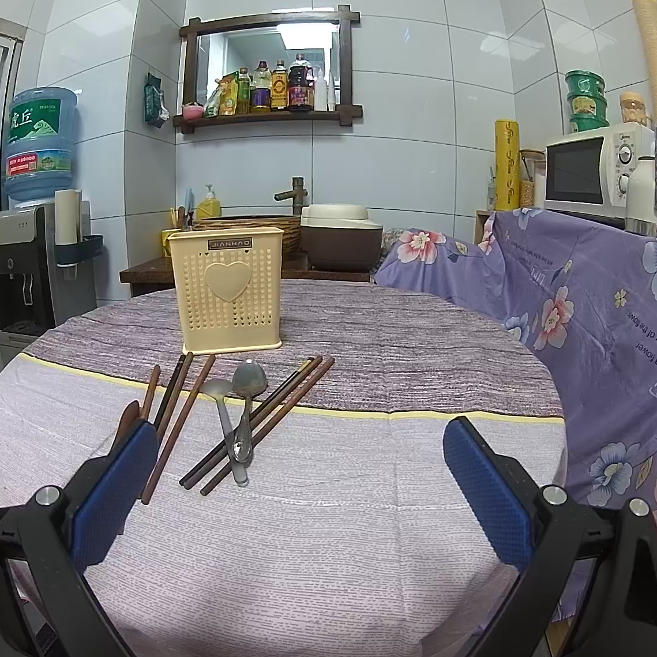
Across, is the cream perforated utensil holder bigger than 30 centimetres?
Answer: nope
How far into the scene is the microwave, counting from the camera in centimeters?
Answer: 71.7
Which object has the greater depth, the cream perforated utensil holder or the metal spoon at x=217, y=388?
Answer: cream perforated utensil holder
